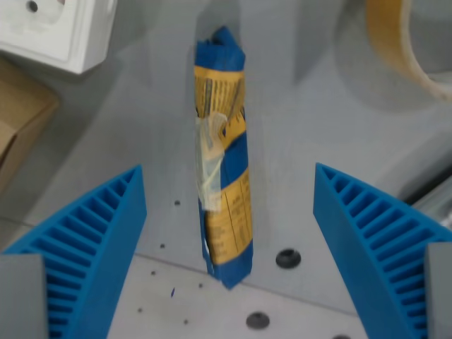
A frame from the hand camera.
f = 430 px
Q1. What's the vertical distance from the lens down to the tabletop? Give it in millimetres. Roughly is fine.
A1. 250 mm

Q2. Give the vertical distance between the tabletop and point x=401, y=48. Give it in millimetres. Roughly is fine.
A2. 49 mm

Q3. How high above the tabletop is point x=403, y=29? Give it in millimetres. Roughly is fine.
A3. 51 mm

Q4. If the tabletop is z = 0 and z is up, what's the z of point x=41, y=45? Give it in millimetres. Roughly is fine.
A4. 47 mm

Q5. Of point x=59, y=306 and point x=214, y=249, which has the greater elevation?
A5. Point x=59, y=306

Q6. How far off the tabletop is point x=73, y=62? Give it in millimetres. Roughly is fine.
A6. 46 mm

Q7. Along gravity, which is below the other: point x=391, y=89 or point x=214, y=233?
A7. Point x=391, y=89

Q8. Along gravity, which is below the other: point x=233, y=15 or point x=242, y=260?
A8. Point x=233, y=15

